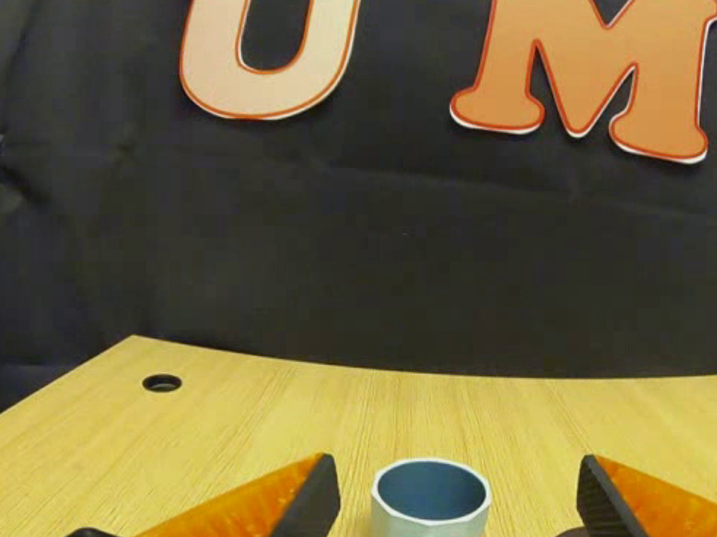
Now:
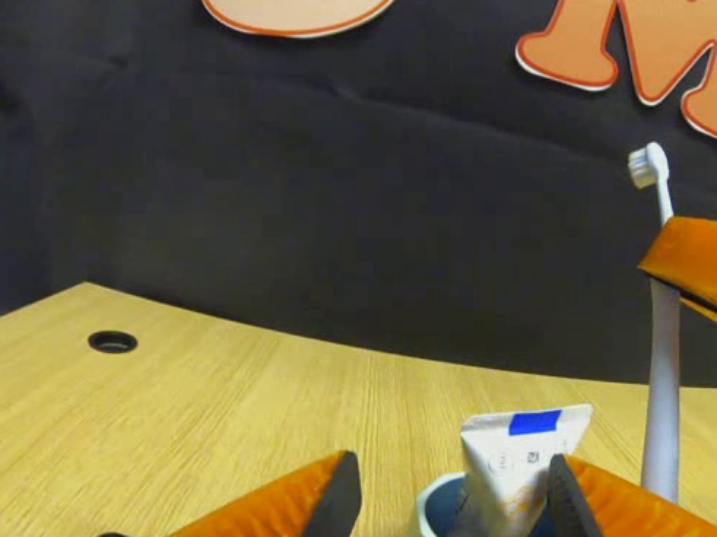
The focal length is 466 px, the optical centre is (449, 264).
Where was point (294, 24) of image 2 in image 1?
[263, 107]
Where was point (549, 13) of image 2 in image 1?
[475, 68]
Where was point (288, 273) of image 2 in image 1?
[296, 314]
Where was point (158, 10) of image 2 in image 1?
[148, 101]
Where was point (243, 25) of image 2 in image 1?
[222, 111]
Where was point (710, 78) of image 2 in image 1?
[635, 100]
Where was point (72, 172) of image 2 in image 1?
[106, 247]
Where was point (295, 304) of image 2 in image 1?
[306, 337]
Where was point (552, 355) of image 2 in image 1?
[532, 360]
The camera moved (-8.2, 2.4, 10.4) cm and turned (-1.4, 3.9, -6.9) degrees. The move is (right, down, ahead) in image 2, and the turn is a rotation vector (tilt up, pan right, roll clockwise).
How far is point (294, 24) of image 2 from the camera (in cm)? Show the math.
Match in image 1: (263, 107)
Lens distortion: too large to triangulate
Depth ≈ 43.9 cm
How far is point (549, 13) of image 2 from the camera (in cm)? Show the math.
Match in image 1: (475, 68)
Lens distortion: too large to triangulate
Depth ≈ 45.4 cm
